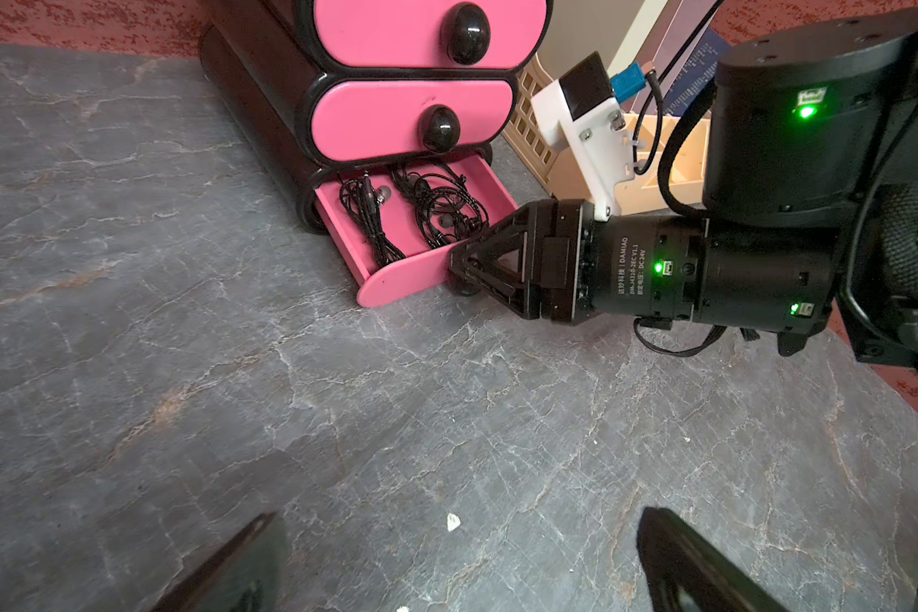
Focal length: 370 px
The pink drawer at (366, 115) lies to the gripper's left.
Only counting the approach direction, the black knob at (465, 25) is forward of the fingertip plane by 20.6 centimetres.
In the gripper frame, the vertical correction needed to align with the pink drawer at (366, 115) is 8.9 centimetres up.
Before approaching the black knob at (465, 25), the arm must first move 0.1 centimetres to the right and 13.3 centimetres up.
